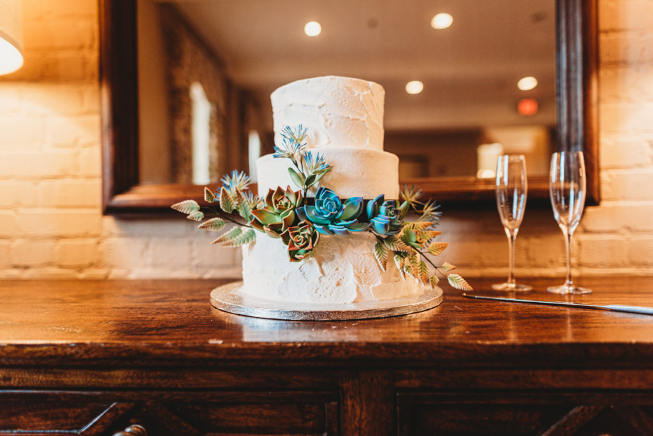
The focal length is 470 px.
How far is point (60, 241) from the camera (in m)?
0.973
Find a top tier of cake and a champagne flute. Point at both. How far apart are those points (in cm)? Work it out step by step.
Top tier of cake: at (331, 111), depth ≈ 64.4 cm
Champagne flute: at (567, 205), depth ≈ 74.4 cm
Offset in the image plane ≈ 39.8 cm
Depth offset = 74.4 − 64.4 = 10.0 cm
Distance = √(offset in the image plane² + depth offset²) = √(39.8² + 10.0²) = 41.0 cm
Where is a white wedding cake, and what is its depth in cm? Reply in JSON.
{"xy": [350, 175], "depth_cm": 62.9}
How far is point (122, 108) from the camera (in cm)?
93.4
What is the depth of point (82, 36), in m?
0.965
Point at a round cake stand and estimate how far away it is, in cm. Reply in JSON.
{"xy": [319, 310], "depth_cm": 57.7}
